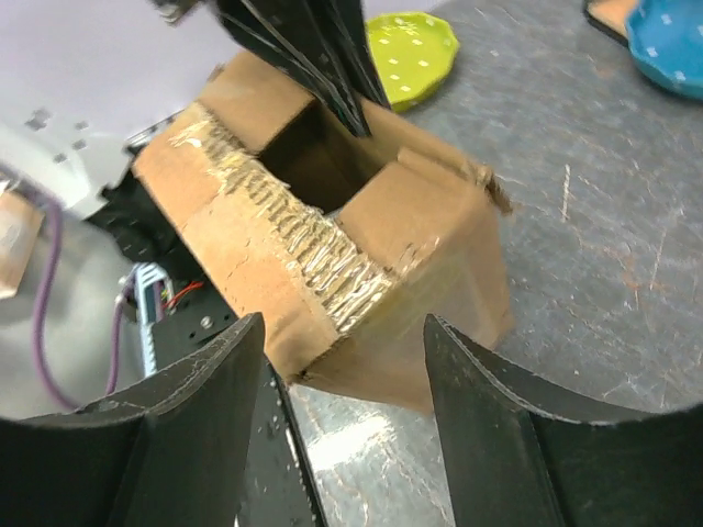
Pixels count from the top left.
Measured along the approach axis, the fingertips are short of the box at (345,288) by 15 millimeters.
